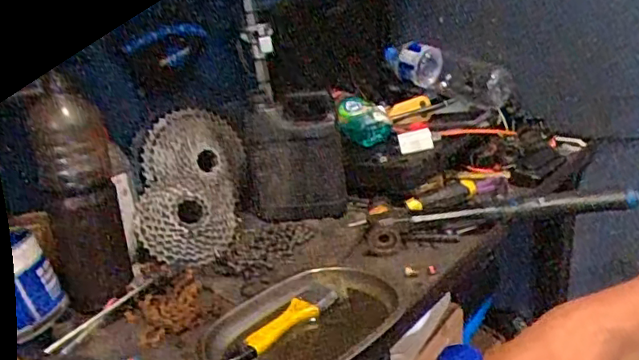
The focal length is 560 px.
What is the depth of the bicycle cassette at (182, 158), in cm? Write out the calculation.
Edge pixels: (132, 154), (246, 154)
Real size: about 16.3 cm
Apparent size = 246 - 132 = 114 px
Depth = focal length * real size / apparent size = 560 * 16.3 / 114 = 80.1 cm
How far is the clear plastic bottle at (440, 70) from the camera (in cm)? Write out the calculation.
Edge pixels: (383, 54), (514, 94)
Real size: about 26.2 cm
Apparent size = sqrt((514 - 383)^2 + (94 - 54)^2) = 137 px
Depth = focal length * real size / apparent size = 560 * 26.2 / 137 = 107.1 cm
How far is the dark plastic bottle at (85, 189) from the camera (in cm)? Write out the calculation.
Edge pixels: (54, 92), (98, 311)
Real size: about 25.2 cm
Apparent size = sqrt((98 - 54)^2 + (311 - 92)^2) = 223 px
Depth = focal length * real size / apparent size = 560 * 25.2 / 223 = 63.3 cm
